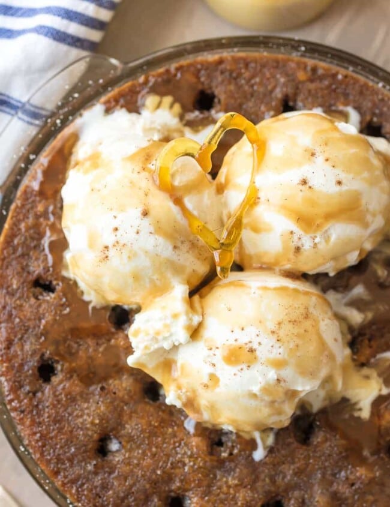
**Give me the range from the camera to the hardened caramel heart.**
The hardened caramel heart sits about 43.2 cm away.

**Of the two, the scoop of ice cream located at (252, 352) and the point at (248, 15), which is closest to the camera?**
The scoop of ice cream located at (252, 352) is closer to the camera.

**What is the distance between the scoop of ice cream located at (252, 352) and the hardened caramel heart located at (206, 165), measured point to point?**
roughly 7.9 cm

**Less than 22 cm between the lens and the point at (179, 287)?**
no

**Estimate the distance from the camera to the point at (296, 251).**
It's about 43.4 cm away.

